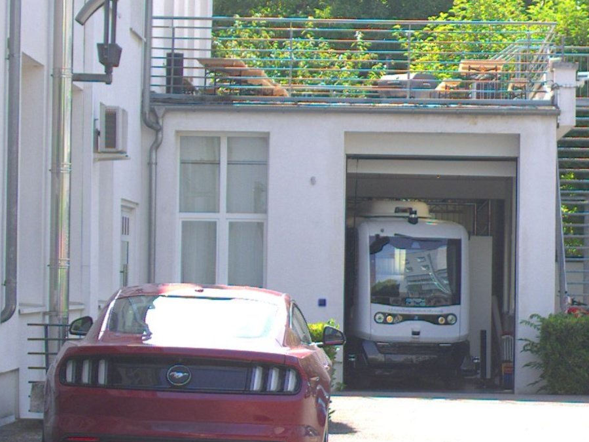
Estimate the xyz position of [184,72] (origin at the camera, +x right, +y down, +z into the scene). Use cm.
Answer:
(-170, -230, 3514)

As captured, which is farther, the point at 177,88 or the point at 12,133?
the point at 177,88

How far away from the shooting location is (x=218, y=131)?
103 ft

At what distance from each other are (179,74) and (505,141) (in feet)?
18.4

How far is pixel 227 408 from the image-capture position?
14215 millimetres

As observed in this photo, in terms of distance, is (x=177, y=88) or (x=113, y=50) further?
(x=177, y=88)

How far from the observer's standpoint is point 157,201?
30.8 metres

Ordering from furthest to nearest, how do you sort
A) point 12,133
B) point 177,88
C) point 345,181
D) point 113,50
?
point 177,88, point 345,181, point 113,50, point 12,133

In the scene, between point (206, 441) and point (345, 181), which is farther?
point (345, 181)

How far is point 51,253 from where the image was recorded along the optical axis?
22667mm

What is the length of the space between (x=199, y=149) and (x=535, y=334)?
6.35 m

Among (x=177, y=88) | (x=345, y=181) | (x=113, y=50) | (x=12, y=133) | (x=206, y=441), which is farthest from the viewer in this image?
(x=177, y=88)

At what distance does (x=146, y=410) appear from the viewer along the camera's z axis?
14248mm

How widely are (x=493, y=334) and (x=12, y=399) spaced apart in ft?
54.2

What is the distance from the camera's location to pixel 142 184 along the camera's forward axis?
29.2 m

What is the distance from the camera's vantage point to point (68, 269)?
23.0 m

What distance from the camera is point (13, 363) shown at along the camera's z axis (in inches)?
791

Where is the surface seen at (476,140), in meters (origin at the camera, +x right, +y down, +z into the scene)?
(2.59, -1.13, 31.82)

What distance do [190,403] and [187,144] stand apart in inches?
686

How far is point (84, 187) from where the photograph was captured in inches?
892

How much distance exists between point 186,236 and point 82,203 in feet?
28.7

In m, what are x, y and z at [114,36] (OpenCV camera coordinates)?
(-2.04, -2.08, 25.67)

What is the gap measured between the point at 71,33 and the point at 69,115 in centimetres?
83
